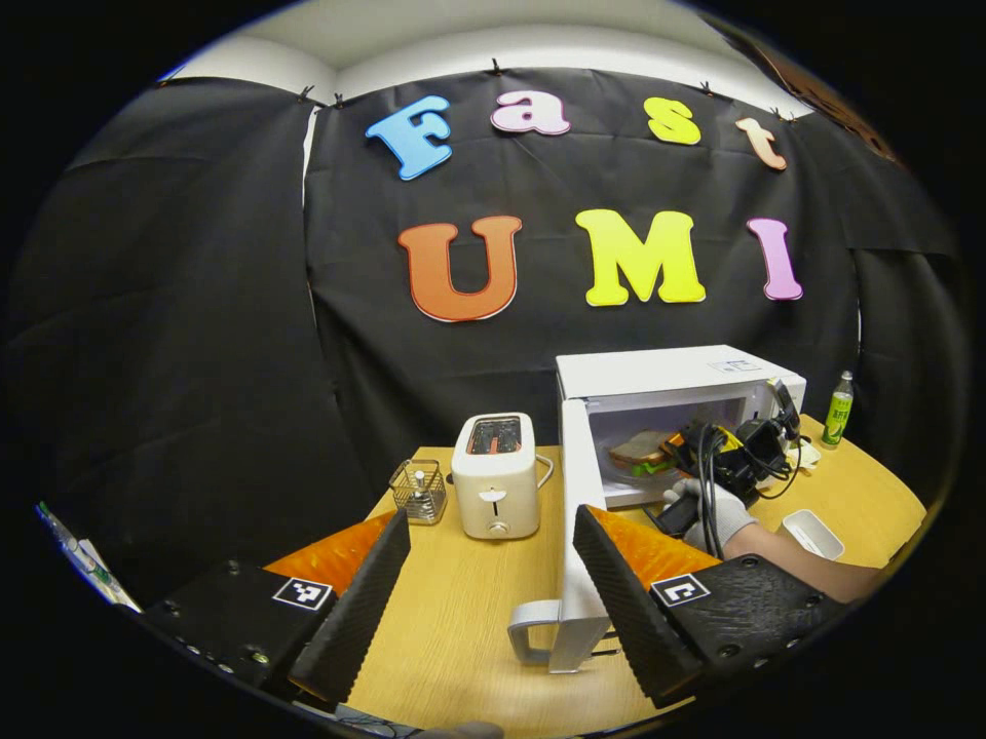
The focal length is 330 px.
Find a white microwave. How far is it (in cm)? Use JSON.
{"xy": [674, 374], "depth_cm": 46.1}
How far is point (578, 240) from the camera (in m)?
0.75
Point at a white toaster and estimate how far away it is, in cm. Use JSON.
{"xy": [495, 477], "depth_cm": 40.5}
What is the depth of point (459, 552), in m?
0.42
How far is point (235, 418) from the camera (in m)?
0.53
